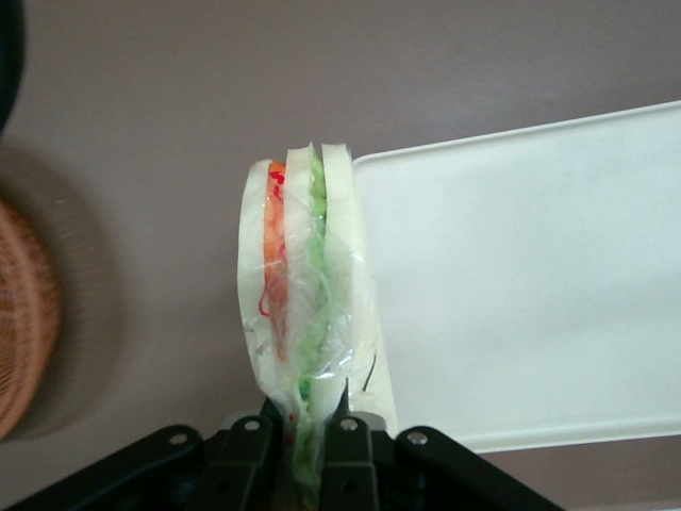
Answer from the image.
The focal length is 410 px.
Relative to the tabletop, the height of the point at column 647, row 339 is 0.0 centimeters.
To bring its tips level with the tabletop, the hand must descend 19.4 centimeters.
